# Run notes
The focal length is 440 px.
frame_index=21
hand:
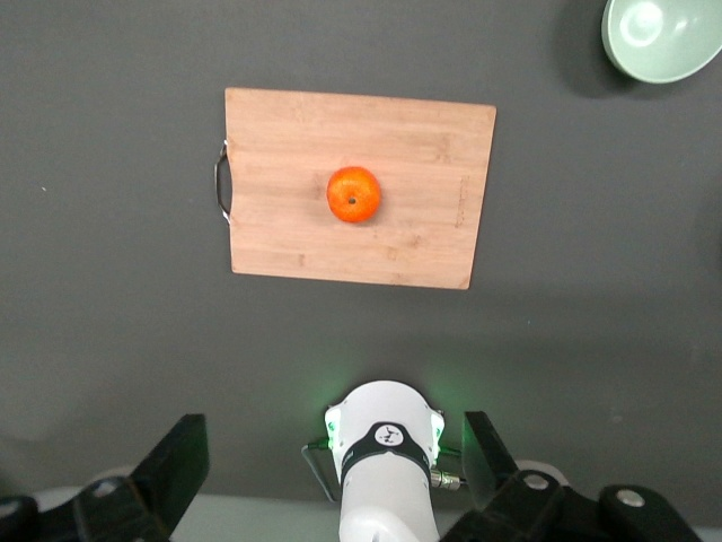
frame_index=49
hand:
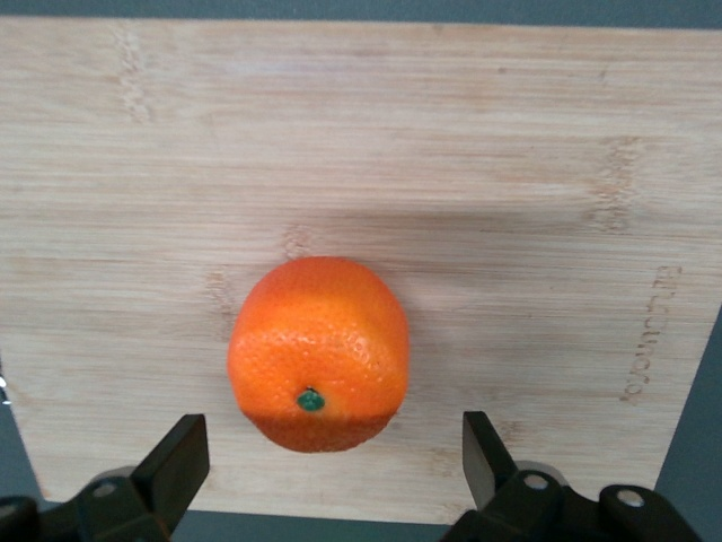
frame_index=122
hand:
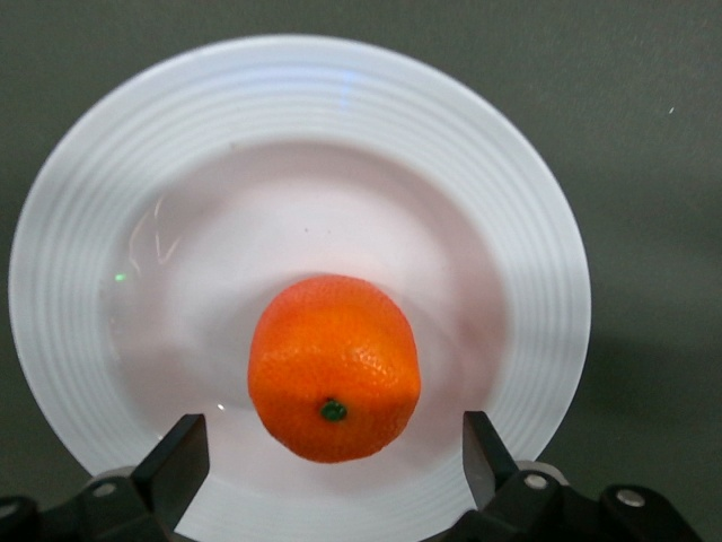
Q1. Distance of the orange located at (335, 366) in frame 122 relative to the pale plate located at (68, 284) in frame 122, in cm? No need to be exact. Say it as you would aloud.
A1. eleven centimetres

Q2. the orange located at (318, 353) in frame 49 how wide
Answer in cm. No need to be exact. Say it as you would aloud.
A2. six centimetres

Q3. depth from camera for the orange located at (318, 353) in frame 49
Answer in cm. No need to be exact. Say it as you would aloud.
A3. fourteen centimetres

